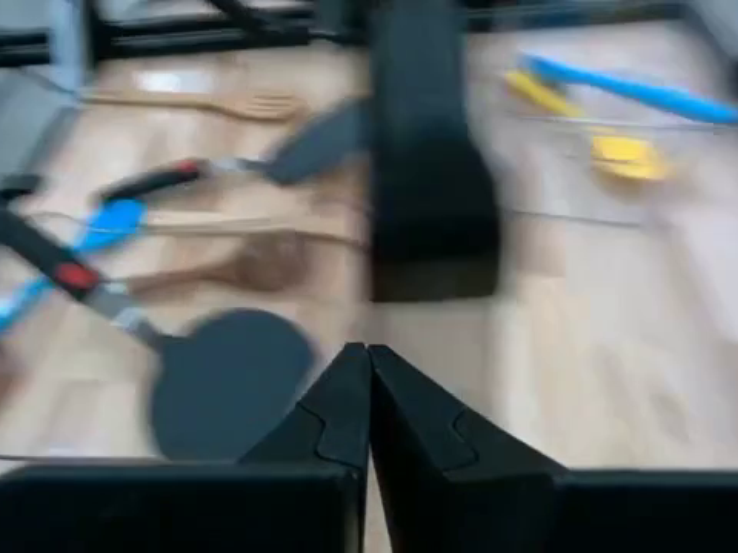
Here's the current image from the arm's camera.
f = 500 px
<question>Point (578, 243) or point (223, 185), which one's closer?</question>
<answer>I'd say point (578, 243).</answer>
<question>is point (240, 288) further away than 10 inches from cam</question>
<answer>yep</answer>
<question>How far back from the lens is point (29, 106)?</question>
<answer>The depth is 24 inches.</answer>
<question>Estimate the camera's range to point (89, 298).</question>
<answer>Roughly 13 inches from the viewpoint.</answer>
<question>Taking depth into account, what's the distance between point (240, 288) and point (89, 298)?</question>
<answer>Around 5 inches, point to point.</answer>
